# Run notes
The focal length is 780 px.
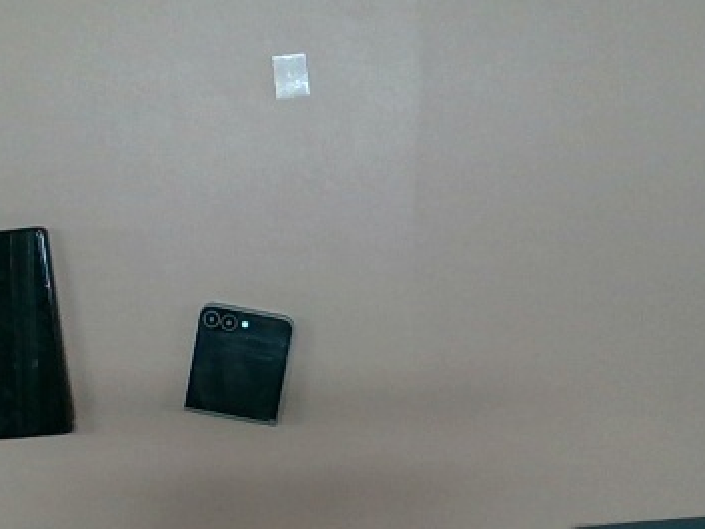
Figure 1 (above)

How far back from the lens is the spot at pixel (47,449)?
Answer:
57.6 centimetres
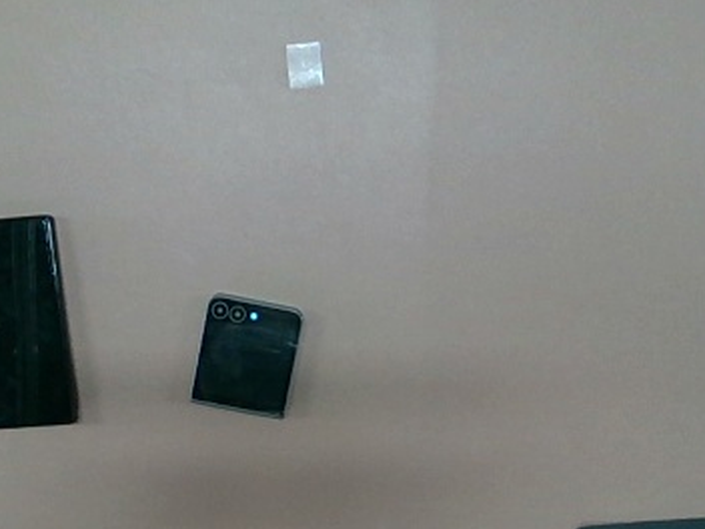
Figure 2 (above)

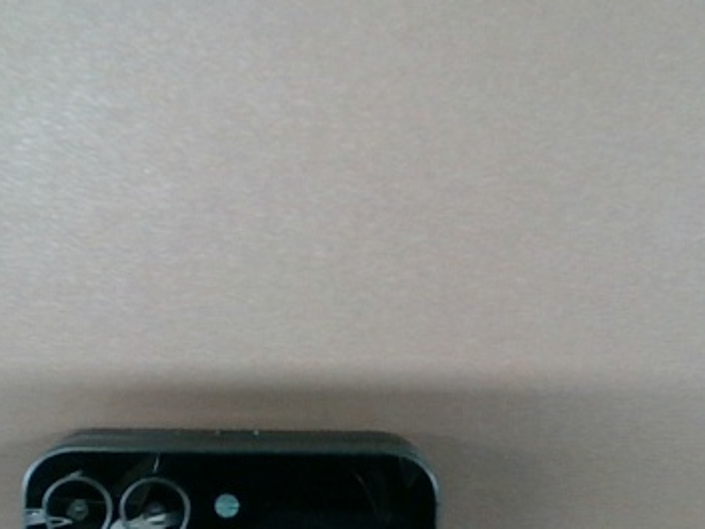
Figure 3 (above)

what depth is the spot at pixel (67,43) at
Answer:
14.2 centimetres
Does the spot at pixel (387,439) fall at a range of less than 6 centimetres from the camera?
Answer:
nope
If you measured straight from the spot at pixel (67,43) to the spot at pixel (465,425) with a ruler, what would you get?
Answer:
10.3 centimetres
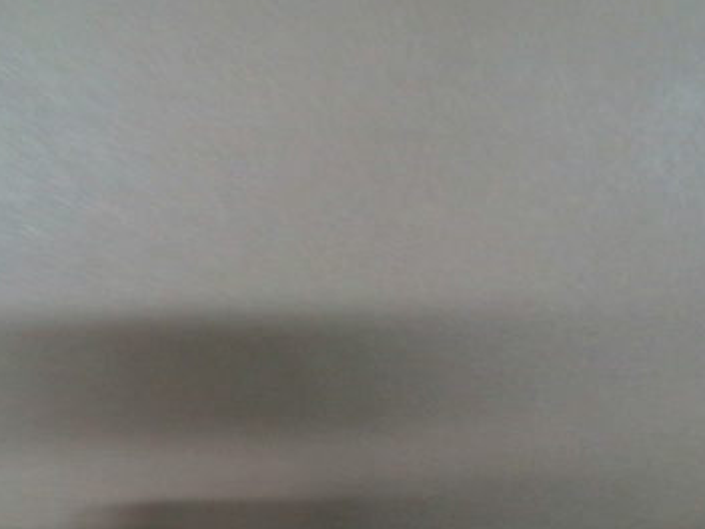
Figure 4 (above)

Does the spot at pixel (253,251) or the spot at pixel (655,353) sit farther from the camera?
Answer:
the spot at pixel (655,353)
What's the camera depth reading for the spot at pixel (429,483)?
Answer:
20.1 centimetres
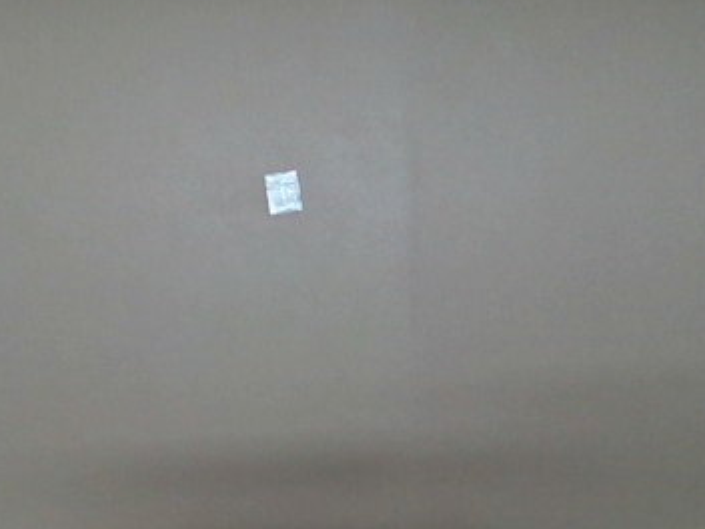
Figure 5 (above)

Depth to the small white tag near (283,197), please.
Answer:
57.9 centimetres
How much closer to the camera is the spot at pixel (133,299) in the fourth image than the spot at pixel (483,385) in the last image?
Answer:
39.9 centimetres
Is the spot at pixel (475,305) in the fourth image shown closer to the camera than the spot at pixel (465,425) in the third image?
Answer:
nope
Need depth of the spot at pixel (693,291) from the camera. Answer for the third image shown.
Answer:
15.9 centimetres
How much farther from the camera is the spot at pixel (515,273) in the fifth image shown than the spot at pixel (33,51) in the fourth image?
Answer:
41.0 centimetres
